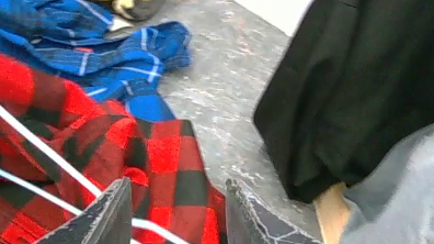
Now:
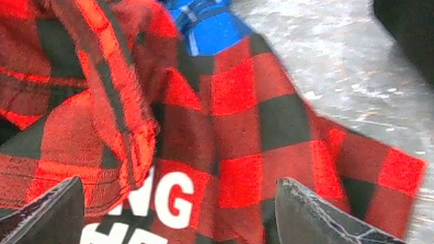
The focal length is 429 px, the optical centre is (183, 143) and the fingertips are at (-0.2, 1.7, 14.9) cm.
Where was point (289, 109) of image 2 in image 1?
[197, 180]
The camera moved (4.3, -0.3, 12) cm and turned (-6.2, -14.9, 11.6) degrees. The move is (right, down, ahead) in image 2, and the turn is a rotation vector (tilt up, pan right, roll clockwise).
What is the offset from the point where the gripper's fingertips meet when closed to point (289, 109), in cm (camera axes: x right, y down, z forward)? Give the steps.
In image 1: (197, 180)
Lens distortion: too large to triangulate
Estimated depth ~ 28.8 cm
Right of the camera = (x - centre x) * depth / focal length = (289 - 183) * 28.8 / 429 = 7.1 cm
Down from the camera = (y - centre y) * depth / focal length = (109 - 143) * 28.8 / 429 = -2.3 cm
Offset = (right, down, depth) - fingertips = (7.1, -2.3, 28.8) - (-0.2, 1.7, 14.9) = (7.3, -4.0, 13.9) cm
Would closing now pinch that exact spot? no
